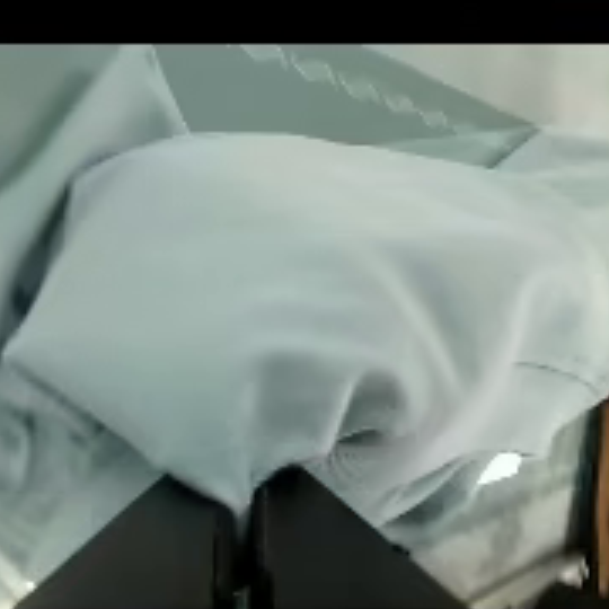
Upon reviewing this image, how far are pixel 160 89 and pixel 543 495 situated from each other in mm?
452

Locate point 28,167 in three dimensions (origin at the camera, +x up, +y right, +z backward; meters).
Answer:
(0.044, -0.088, -0.257)

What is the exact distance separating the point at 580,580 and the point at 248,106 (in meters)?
0.541

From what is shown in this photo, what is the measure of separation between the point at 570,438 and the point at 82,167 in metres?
0.487

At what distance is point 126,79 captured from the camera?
284 millimetres

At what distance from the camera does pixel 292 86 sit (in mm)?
352

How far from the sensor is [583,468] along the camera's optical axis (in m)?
0.673

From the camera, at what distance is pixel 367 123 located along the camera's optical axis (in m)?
0.396

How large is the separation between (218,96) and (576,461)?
0.470m

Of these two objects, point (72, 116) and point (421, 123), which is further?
point (421, 123)

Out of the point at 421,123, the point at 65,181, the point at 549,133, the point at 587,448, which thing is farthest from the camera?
the point at 587,448

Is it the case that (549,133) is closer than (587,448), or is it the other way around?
(549,133)

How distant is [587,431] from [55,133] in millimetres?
532

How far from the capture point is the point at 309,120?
362 millimetres

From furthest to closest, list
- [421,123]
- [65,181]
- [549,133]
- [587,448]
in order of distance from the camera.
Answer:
[587,448] > [549,133] > [421,123] > [65,181]

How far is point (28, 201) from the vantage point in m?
0.258

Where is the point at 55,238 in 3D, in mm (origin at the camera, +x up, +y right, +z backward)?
(22, -83, -269)

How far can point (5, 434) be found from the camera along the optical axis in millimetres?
256

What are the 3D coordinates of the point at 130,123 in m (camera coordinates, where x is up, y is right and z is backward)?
(0.064, -0.061, -0.287)

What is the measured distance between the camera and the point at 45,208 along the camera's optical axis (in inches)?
10.37

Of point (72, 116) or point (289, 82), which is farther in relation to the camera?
point (289, 82)

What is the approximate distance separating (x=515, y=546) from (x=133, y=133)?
43.7cm

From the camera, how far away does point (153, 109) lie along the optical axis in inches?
11.59
